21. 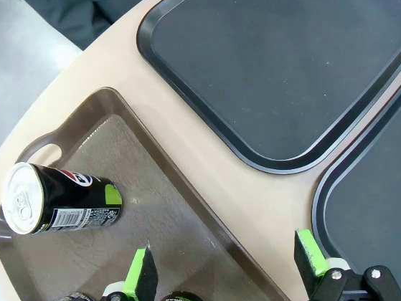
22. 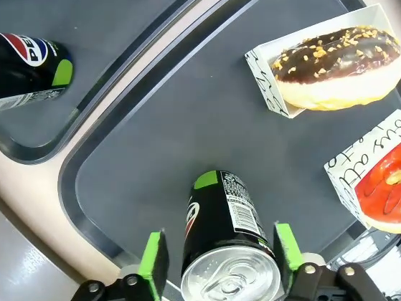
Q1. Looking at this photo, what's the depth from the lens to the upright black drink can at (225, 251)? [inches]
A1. 4.2

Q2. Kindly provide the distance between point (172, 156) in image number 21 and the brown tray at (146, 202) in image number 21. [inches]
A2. 2.1

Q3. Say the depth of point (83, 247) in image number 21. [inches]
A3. 10.3

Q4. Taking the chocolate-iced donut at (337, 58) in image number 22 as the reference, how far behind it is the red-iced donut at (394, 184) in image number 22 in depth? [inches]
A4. 1.7

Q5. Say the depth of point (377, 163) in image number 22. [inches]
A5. 7.0

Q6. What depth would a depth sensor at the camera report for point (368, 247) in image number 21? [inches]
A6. 8.0

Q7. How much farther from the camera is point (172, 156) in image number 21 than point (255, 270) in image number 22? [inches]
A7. 5.9

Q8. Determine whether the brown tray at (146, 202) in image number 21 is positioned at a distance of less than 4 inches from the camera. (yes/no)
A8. no

